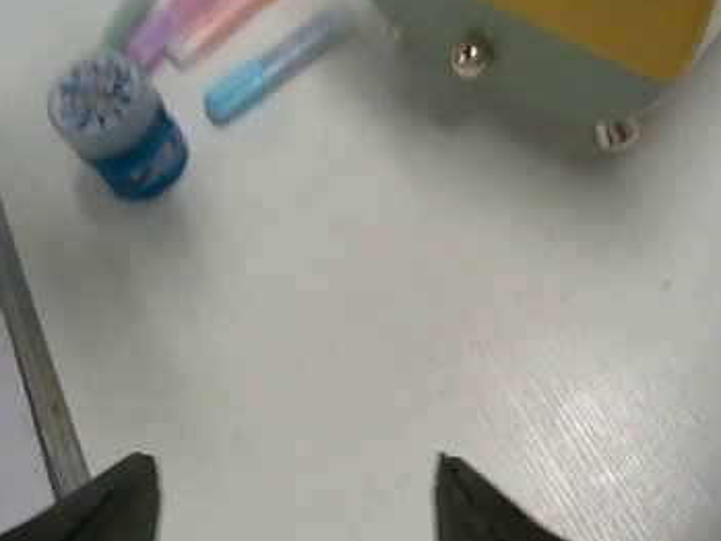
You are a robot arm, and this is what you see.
| the shiny knob @ (474, 54) sideways distance from gripper | right: 8.3 centimeters |
| the shiny knob @ (474, 54) approach depth from the gripper tips | 33.8 centimeters |
